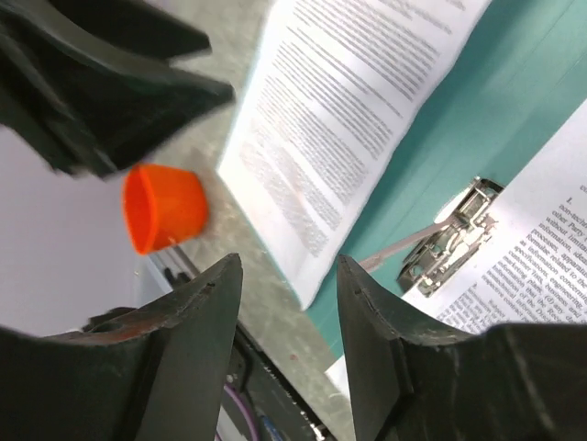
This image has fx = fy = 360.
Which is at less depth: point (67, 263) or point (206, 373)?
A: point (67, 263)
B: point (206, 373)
B
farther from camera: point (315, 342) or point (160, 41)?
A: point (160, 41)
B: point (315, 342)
B
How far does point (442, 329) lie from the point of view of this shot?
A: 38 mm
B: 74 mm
B
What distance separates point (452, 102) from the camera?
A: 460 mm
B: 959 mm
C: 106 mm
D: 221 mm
D
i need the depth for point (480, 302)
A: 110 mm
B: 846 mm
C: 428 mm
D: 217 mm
D
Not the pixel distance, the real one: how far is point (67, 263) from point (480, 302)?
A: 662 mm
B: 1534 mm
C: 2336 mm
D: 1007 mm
A
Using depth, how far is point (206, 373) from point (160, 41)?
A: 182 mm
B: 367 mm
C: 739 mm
A
